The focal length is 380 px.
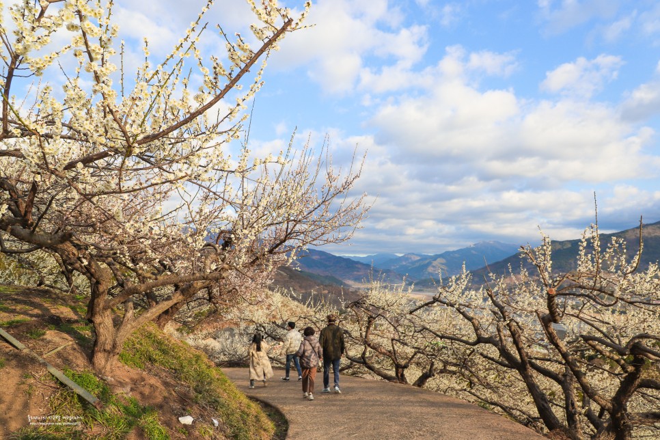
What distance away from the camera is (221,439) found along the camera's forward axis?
23.2 feet

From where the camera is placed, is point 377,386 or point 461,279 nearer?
point 377,386

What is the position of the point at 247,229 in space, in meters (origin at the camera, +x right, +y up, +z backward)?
(-2.00, -0.22, -9.27)

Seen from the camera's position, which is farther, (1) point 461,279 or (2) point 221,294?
(1) point 461,279

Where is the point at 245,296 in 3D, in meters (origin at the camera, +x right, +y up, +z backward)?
(-3.11, -2.81, -14.06)

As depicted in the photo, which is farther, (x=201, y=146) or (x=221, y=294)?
(x=221, y=294)

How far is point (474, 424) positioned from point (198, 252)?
7389 mm

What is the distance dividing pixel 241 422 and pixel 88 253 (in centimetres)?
463

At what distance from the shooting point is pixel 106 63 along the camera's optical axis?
3.85 m

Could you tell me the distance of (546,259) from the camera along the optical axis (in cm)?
809

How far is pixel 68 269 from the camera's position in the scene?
10.4 meters

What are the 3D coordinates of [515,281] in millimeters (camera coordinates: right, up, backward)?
(5789, -1930, -11906)

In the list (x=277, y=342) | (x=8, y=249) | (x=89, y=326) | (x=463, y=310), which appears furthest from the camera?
(x=277, y=342)

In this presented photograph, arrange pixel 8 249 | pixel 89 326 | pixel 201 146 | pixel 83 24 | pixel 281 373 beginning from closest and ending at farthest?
1. pixel 83 24
2. pixel 201 146
3. pixel 8 249
4. pixel 89 326
5. pixel 281 373

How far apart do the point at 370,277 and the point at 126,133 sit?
15.7 metres

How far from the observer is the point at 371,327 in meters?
15.6

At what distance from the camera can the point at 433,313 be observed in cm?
1980

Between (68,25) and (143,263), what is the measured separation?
6738 mm

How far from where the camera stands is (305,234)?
10.7 metres

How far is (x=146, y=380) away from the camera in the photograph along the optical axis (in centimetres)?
722

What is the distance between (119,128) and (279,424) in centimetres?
812

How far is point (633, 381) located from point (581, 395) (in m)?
7.14

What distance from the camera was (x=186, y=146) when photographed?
489 centimetres
